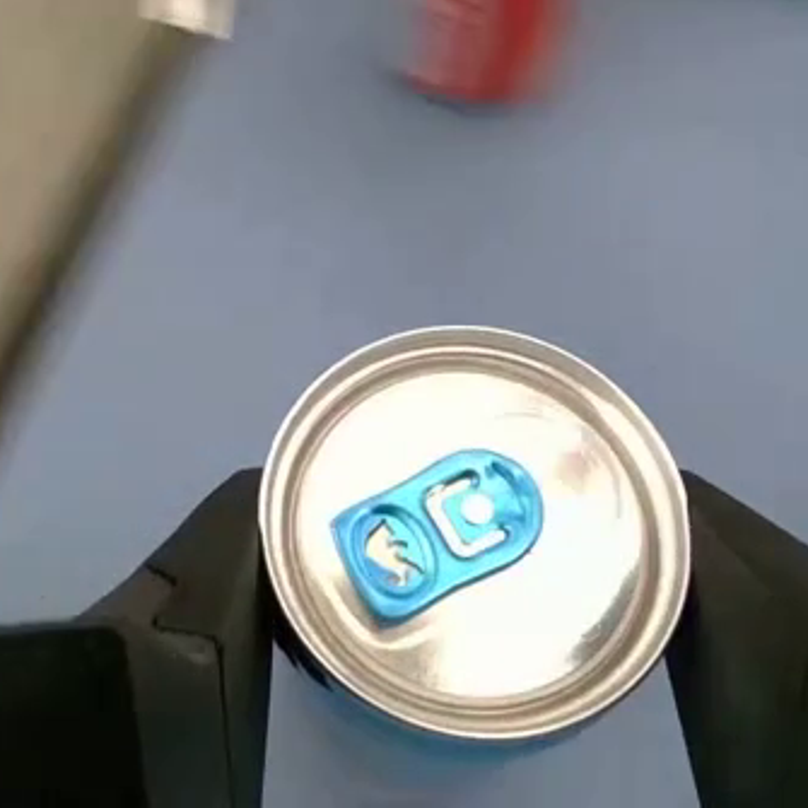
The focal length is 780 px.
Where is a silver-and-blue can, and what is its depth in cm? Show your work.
Location: (476, 510)
Edges: (264, 536), (688, 536)
Size in the image = 688 − 264 = 424 px
Physical size ≈ 4.8 cm
Distance from the camera = focal length × physical size ÷ size in the image = 780 × 4.8 ÷ 424 = 8.8 cm
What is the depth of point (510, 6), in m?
0.255
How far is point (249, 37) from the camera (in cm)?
31.6
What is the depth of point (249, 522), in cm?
8.7
